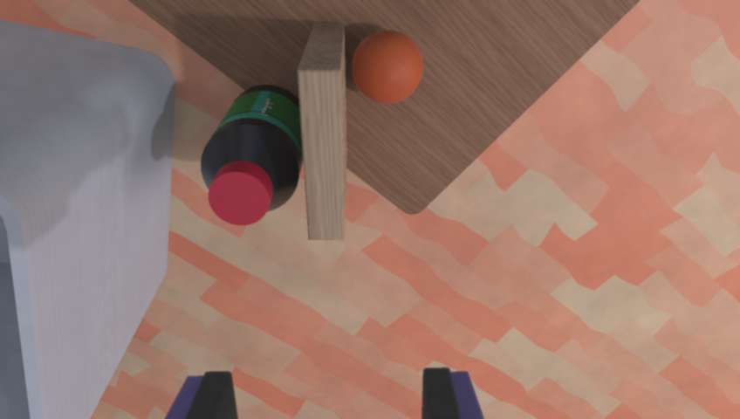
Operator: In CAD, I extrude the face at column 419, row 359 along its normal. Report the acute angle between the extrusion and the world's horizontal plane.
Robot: 90°.
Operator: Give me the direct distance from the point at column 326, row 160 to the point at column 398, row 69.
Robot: 0.086 meters.
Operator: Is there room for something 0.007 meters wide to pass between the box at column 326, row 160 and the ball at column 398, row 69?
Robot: Nope.
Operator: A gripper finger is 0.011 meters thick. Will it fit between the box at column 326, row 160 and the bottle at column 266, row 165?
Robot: Nope.
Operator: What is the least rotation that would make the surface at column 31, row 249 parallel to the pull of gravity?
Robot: 0°.
